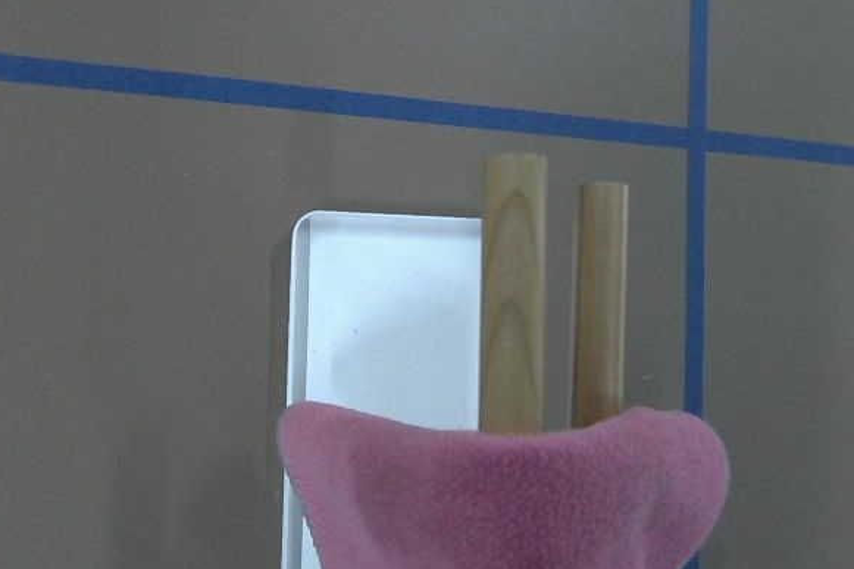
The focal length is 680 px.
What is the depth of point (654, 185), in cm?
31.9
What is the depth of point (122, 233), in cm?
26.0
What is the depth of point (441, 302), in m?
0.29
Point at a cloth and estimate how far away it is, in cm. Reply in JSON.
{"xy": [460, 525], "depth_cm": 14.5}
